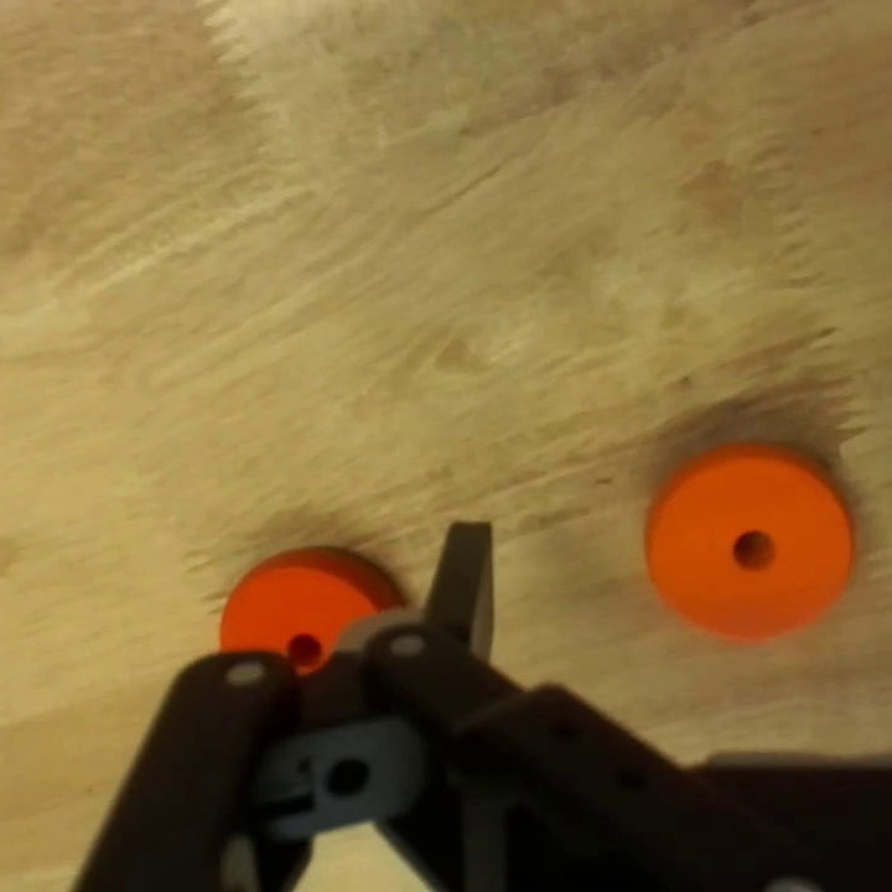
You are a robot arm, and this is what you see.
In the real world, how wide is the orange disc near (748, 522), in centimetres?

3.7 cm.

